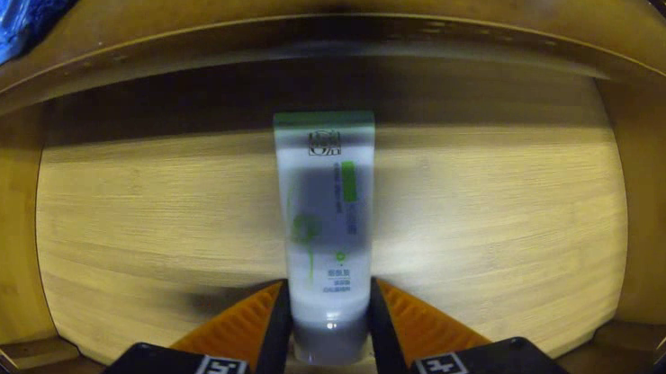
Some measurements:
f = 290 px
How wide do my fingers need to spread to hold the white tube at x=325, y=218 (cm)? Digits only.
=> 3.0
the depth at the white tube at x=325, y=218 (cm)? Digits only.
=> 10.3
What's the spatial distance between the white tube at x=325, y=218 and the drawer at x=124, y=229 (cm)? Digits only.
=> 10.7
